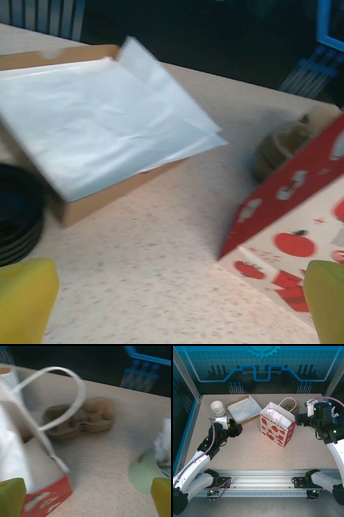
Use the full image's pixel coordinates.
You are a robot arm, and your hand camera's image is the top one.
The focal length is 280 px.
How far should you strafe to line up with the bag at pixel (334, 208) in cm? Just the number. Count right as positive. 12.5
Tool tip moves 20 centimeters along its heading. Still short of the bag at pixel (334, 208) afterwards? no
